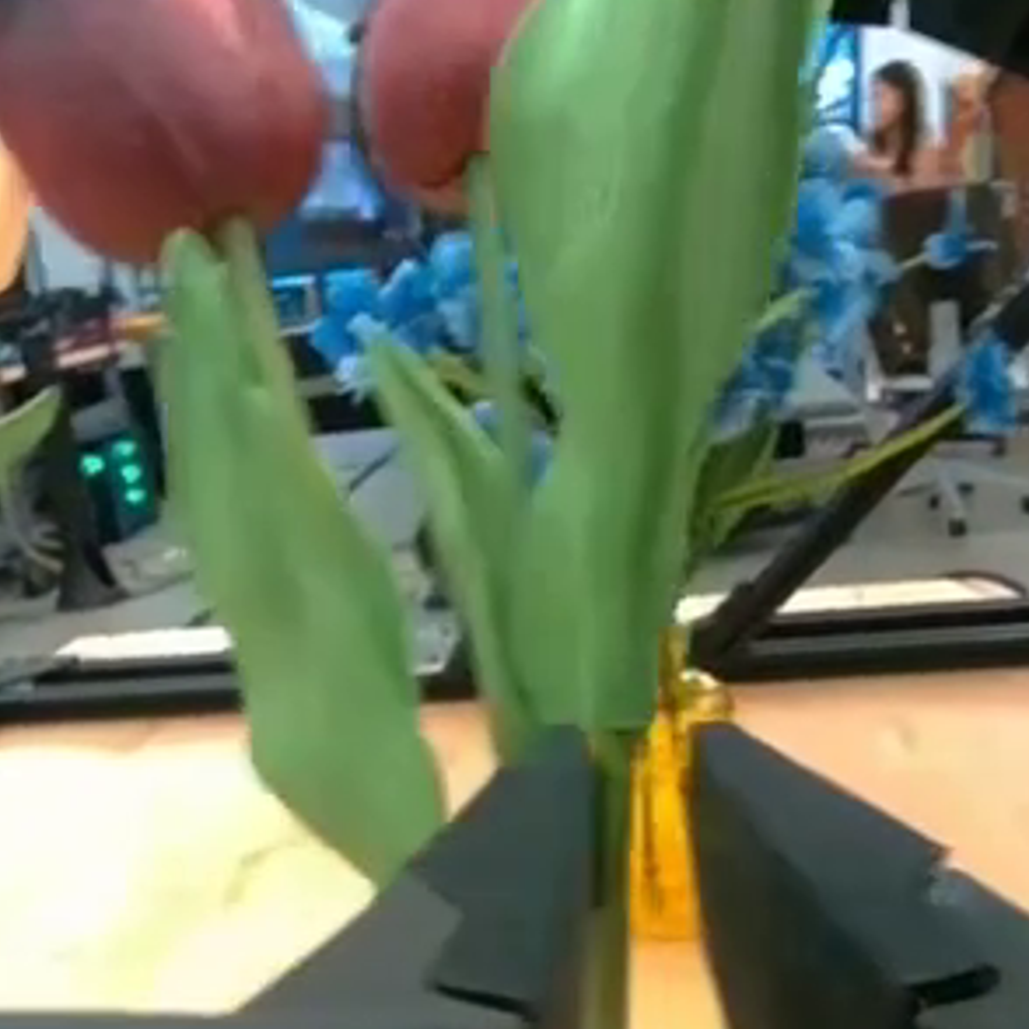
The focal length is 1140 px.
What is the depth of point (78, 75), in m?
0.122
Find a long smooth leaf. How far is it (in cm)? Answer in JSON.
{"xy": [295, 572], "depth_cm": 12.5}
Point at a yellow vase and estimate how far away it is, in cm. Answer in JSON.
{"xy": [663, 866], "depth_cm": 45.4}
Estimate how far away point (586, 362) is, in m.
0.102
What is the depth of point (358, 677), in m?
0.130
